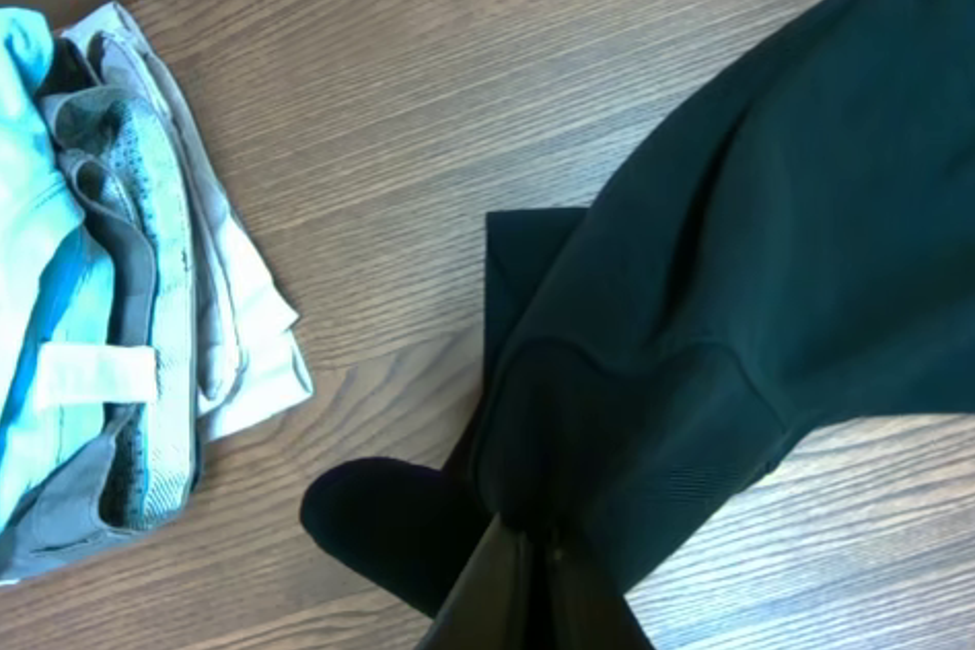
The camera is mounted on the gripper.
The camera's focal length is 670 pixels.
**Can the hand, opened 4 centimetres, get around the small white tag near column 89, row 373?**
Yes

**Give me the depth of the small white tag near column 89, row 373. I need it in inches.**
11.6

